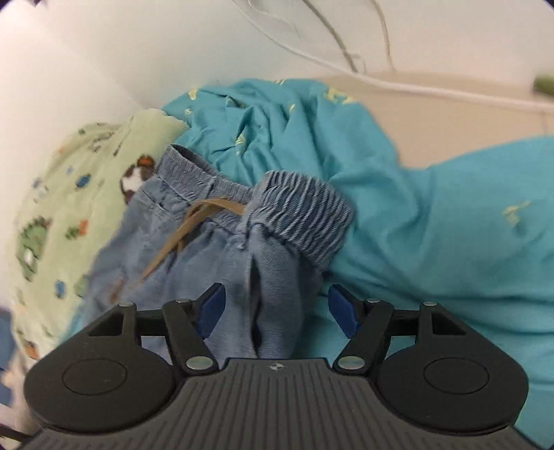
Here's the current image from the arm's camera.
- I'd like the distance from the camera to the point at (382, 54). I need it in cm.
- 27.5cm
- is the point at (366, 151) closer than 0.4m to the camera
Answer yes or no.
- yes
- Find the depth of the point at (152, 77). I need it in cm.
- 65.7cm
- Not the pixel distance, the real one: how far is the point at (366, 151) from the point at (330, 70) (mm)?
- 251mm
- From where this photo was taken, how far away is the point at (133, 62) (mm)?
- 604mm
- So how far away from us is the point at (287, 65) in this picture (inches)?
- 15.5in
